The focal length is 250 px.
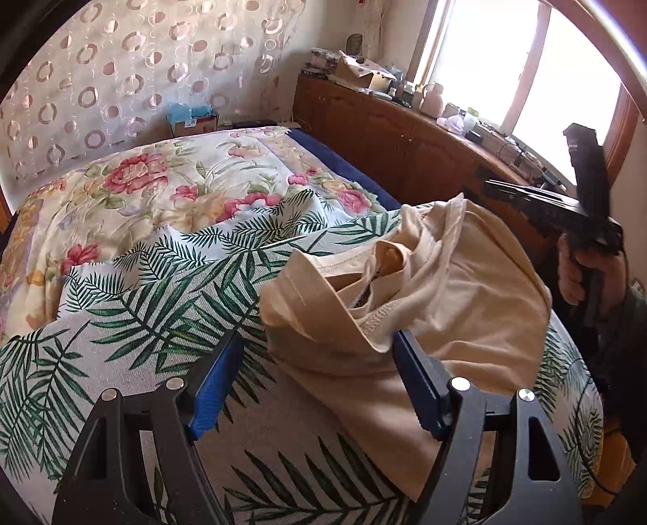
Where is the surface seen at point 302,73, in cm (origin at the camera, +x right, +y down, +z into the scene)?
(-11.1, -148.0, 143.7)

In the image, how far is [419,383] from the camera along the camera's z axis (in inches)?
3.08

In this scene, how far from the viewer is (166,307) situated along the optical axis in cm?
13.5

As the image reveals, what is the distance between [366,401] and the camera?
0.357 ft

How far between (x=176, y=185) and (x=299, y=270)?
70.3 cm

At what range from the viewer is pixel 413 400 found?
79 mm

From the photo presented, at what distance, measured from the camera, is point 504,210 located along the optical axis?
33.78 inches

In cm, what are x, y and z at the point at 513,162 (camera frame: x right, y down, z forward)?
(103.7, -57.6, 91.8)

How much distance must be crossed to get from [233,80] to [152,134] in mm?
629

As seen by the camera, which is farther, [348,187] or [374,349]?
[348,187]

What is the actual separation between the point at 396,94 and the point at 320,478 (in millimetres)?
1729

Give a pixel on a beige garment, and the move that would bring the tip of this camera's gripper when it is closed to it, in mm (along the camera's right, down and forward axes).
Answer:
(457, 307), offset (97, -10, 21)

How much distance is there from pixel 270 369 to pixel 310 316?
45 millimetres

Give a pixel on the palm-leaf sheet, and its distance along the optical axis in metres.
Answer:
(134,307), 0.128 metres

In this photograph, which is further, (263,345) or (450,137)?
(450,137)

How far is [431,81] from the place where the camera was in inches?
46.05

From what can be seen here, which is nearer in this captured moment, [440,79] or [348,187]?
[348,187]

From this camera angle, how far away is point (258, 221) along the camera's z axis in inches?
22.08

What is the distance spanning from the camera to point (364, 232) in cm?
21.6
